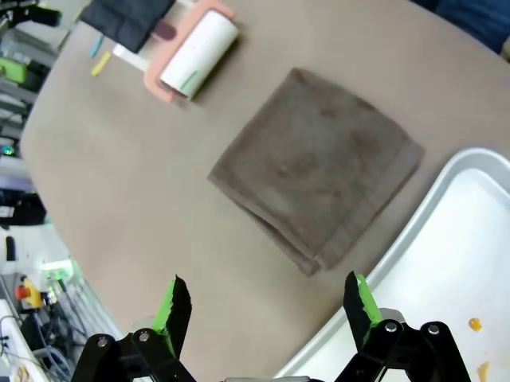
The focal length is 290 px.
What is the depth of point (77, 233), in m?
0.497
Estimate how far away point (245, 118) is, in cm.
34.2
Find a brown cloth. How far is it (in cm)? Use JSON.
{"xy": [319, 187], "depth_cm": 28.4}
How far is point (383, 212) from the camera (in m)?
0.254
